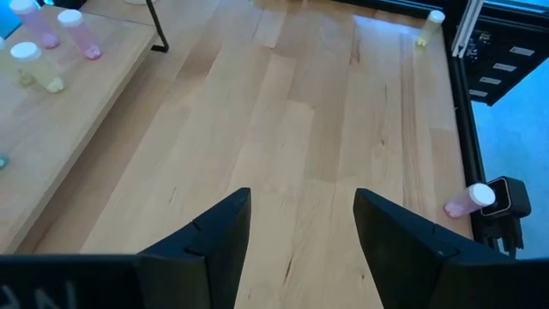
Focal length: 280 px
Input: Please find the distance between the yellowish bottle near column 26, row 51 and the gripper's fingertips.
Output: Estimated at 0.393 metres.
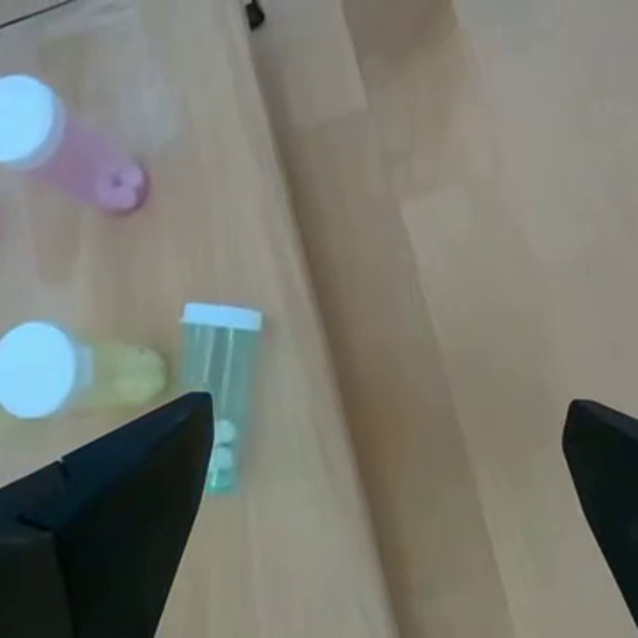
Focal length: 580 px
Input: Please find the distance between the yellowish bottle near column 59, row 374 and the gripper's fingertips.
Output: Estimated at 0.097 metres.
